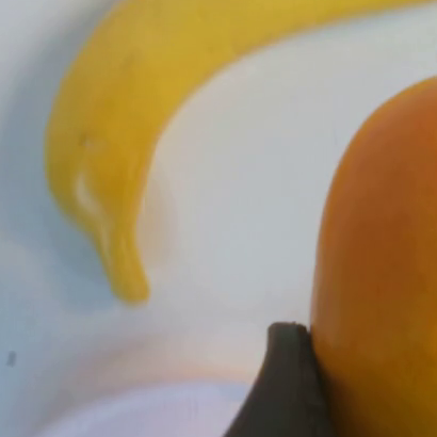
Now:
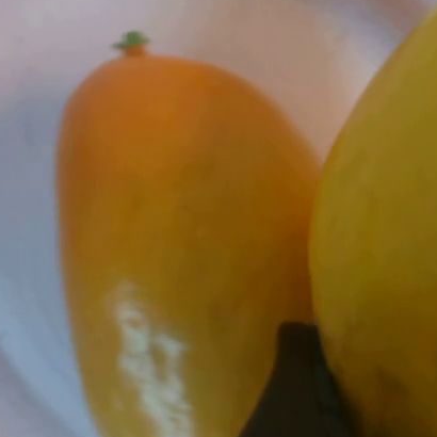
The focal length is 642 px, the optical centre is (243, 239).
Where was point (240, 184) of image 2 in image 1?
out of view
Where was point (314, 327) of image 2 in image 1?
on the gripper
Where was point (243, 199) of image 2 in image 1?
out of view
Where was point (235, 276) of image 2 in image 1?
out of view
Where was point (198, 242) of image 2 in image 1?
out of view
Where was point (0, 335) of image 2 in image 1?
out of view
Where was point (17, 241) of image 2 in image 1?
out of view
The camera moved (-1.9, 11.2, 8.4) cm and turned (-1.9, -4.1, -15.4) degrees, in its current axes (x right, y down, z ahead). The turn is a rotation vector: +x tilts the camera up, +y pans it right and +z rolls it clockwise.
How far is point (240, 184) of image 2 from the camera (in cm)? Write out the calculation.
Match in image 1: out of view, so can't triangulate
Depth ≈ 14.0 cm
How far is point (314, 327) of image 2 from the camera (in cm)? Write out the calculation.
Match in image 1: it moves with the camera, so can't triangulate
Depth ≈ 11.0 cm
